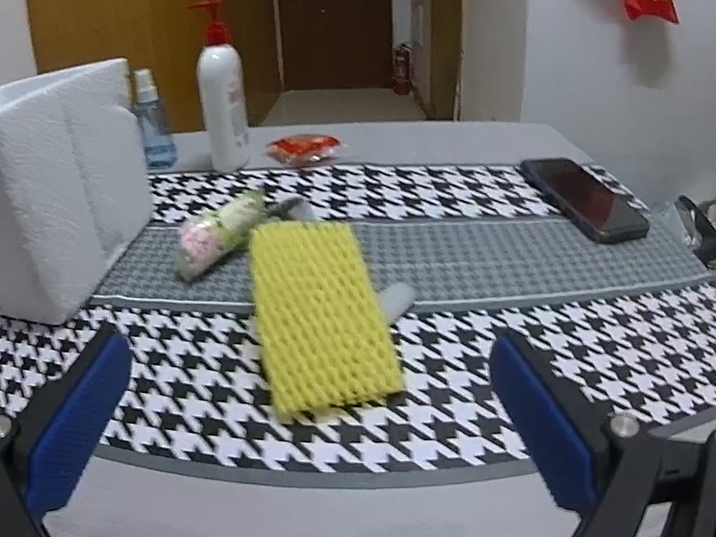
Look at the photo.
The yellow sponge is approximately 70 mm in width.
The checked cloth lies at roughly 246 mm from the camera.
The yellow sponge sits 230 mm from the camera.
